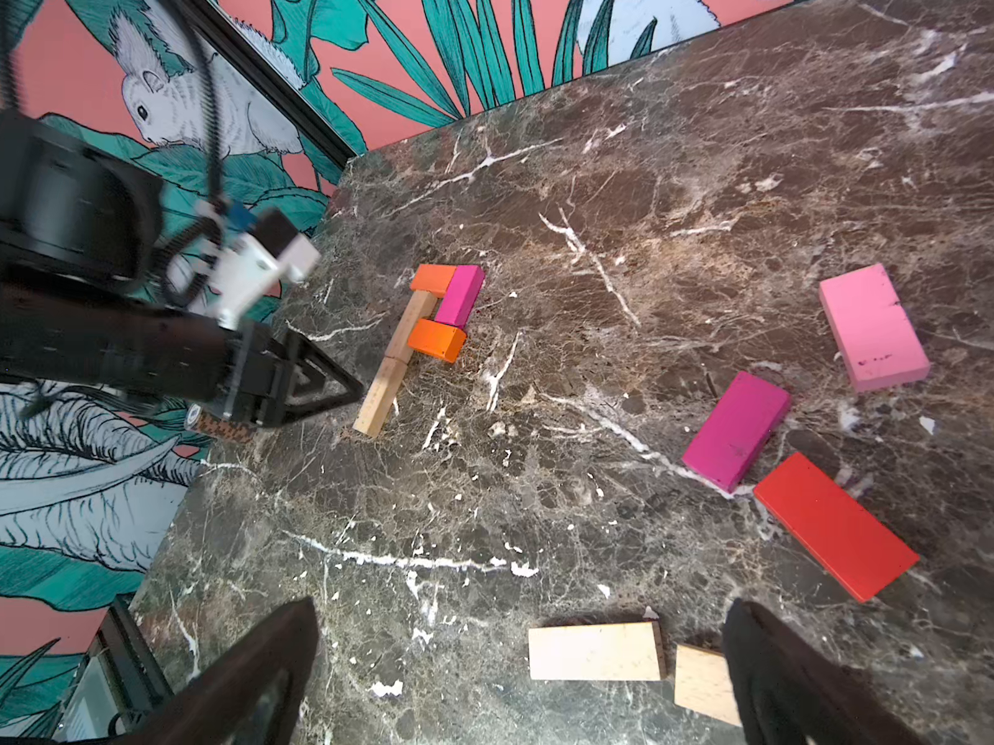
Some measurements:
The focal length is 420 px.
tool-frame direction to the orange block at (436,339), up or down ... Down
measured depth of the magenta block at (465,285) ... 15.9 inches
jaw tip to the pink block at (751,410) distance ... 7.6 inches
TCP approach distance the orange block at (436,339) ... 12.2 inches
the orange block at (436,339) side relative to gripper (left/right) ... Left
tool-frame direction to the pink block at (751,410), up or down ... Down
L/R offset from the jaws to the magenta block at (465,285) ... Left: 2.0 inches
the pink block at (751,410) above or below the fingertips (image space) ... Above
